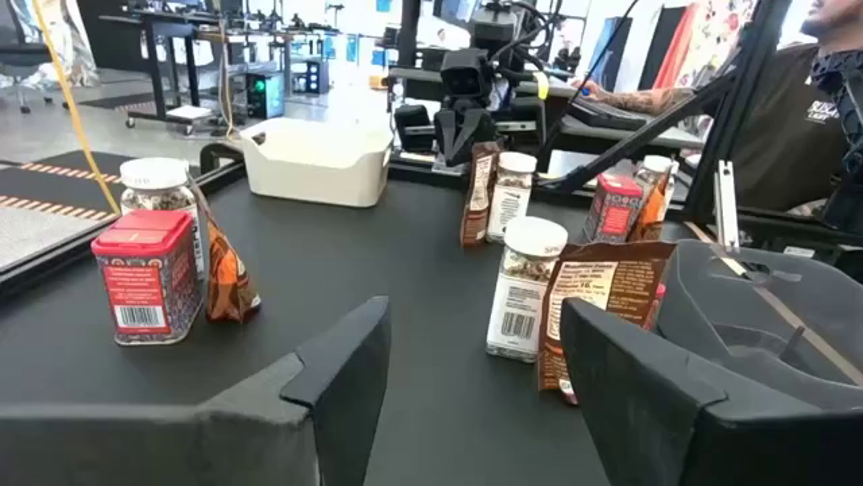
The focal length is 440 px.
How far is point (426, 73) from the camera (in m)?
1.03
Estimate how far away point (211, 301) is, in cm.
34.2
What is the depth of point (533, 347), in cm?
33.7
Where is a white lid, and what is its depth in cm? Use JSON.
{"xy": [151, 174], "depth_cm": 34.2}
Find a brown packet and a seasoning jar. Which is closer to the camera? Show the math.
Brown packet: pixel (487, 149), depth ~ 51.4 cm
Seasoning jar: pixel (534, 240), depth ~ 30.9 cm
Depths: 30.9 < 51.4
Answer: seasoning jar
